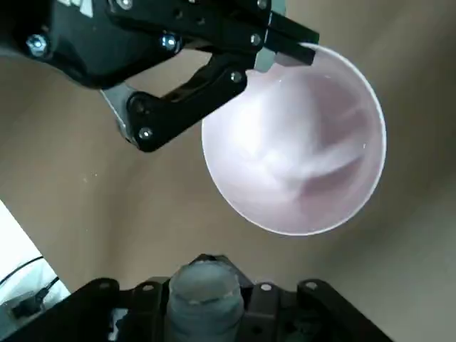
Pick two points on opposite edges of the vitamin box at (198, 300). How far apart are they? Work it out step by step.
Actual size ≈ 2.6 cm
Opposite edges: (169, 300), (243, 300)
Apparent size = 243 - 169 = 74 px
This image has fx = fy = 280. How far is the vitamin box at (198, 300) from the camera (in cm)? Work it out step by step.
Depth = focal length * actual size / apparent size = 280 * 2.6 / 74 = 9.8 cm
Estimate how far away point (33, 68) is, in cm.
51.3
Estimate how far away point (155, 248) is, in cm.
43.6
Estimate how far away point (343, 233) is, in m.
0.35
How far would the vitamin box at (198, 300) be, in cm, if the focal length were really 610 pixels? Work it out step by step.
Depth = focal length * actual size / apparent size = 610 * 2.6 / 74 = 21.4 cm
